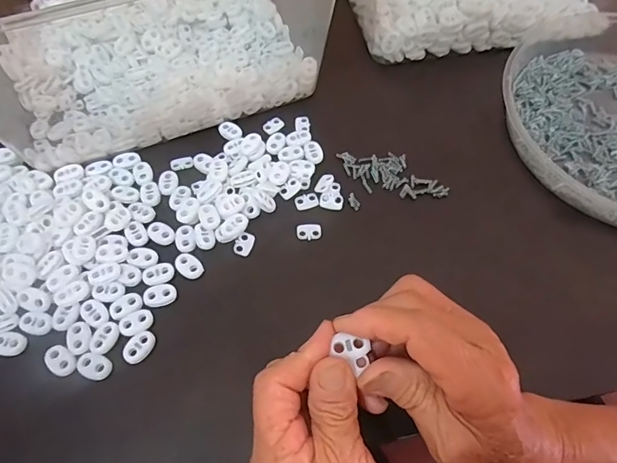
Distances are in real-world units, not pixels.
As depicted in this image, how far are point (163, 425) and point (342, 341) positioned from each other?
5.37 inches

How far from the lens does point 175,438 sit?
0.275 meters

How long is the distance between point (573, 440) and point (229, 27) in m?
0.445

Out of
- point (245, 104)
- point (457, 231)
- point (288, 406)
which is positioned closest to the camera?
point (288, 406)

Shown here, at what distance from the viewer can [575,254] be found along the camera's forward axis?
33.8 centimetres

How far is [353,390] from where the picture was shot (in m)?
0.217

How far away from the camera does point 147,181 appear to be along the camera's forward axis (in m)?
0.361

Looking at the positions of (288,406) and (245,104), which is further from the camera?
(245,104)

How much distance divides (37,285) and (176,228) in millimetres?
102

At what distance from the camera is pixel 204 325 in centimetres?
30.8

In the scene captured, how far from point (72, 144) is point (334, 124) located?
223 millimetres

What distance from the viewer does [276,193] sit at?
1.169 feet

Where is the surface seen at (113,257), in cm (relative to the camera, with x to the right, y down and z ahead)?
(-14.2, 1.9, 32.0)

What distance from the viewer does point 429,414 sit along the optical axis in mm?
211

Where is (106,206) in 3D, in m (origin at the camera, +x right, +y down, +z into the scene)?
(-0.157, -0.019, 0.343)

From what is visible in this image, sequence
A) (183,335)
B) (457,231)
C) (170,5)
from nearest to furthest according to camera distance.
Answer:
(183,335) → (457,231) → (170,5)

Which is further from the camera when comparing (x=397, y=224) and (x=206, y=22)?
(x=206, y=22)

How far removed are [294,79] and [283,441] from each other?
30.8cm

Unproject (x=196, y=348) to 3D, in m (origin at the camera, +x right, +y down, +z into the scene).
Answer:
(-0.077, 0.080, 0.300)

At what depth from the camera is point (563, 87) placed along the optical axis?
0.418m

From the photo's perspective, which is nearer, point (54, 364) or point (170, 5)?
point (54, 364)

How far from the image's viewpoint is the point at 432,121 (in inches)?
15.49

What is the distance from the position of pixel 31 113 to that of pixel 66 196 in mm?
110
